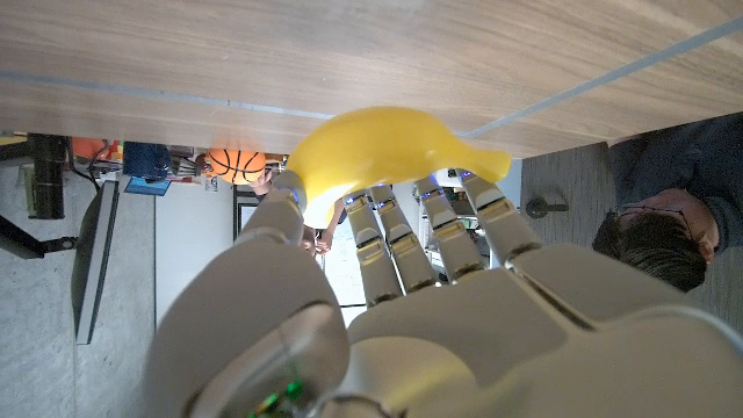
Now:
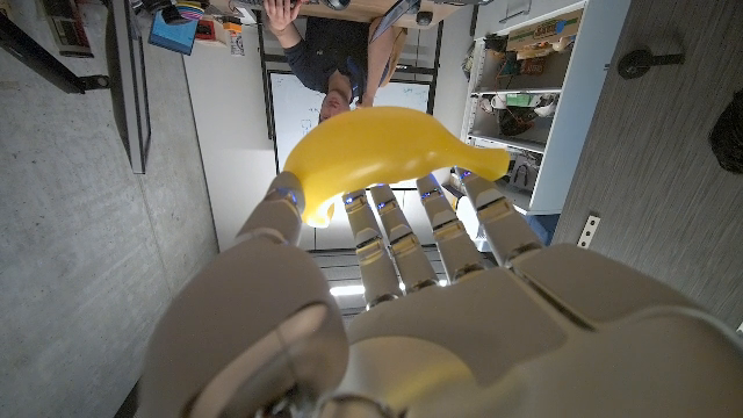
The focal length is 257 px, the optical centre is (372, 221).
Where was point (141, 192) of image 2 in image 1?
[72, 339]
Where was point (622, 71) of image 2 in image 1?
[530, 212]
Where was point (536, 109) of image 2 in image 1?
[477, 231]
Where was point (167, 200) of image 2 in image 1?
[103, 342]
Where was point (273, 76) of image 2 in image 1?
[243, 208]
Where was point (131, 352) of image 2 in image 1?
out of view
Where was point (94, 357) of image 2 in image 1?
out of view
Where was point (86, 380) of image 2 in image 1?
out of view
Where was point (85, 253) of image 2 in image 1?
out of view
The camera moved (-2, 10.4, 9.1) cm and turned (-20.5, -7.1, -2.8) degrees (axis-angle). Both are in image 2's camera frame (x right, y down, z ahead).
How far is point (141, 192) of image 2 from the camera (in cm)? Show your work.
In image 1: (72, 339)
Lens distortion: small, but non-square pixels can throw off triangulation
Depth ≈ 140.6 cm
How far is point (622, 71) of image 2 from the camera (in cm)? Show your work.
In image 1: (530, 212)
Lens distortion: small, but non-square pixels can throw off triangulation
Depth ≈ 95.6 cm
